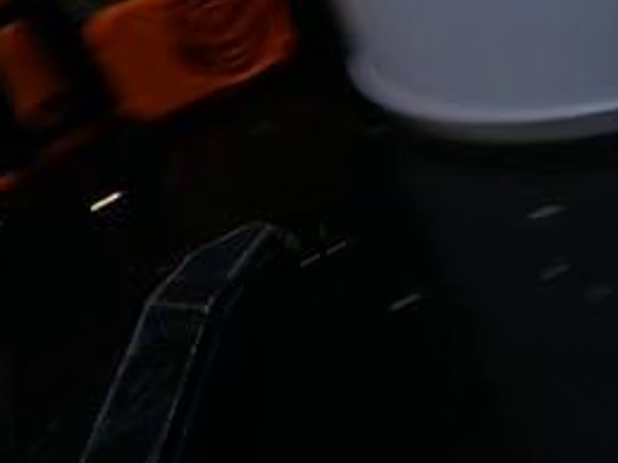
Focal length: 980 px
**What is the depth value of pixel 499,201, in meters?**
approximately 0.316 meters

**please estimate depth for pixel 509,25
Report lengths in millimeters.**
approximately 310 millimeters

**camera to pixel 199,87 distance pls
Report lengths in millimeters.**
approximately 461 millimeters

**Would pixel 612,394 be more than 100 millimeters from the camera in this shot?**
yes

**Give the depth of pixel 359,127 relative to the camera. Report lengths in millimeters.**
approximately 396 millimeters

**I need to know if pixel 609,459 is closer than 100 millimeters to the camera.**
no

